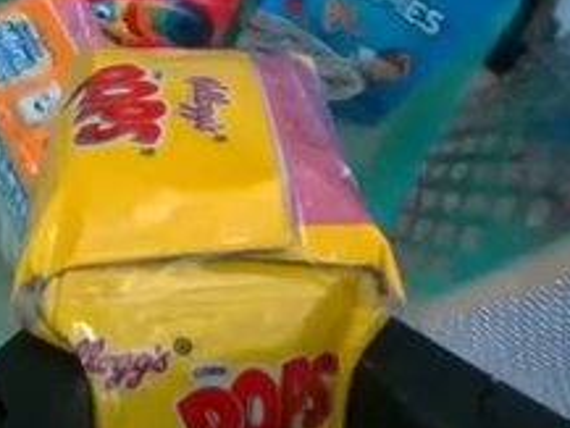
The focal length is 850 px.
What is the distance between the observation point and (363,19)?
31.5 cm

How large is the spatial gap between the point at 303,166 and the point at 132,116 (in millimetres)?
21

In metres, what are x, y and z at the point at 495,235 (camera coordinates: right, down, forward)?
(0.066, 0.006, 0.295)

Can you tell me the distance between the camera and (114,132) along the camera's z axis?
9.5 cm

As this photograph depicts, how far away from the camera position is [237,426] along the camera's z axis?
0.276 feet

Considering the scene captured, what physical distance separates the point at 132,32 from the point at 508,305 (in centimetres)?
16.1

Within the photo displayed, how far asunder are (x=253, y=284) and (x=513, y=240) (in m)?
0.22

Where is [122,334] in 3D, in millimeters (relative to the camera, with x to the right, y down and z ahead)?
(-15, 11, 79)

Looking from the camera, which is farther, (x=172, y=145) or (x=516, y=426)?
(x=172, y=145)

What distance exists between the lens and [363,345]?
86 mm

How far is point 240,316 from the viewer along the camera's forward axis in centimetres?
8.2

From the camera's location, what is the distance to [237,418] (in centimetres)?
8.4

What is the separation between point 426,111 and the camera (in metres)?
0.36

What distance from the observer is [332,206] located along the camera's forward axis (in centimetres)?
9.0

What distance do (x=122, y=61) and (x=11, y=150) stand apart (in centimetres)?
14.1

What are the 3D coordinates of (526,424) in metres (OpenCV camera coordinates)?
(0.018, 0.016, 0.072)

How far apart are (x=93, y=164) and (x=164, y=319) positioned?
0.067 ft

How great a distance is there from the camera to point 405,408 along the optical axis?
74mm
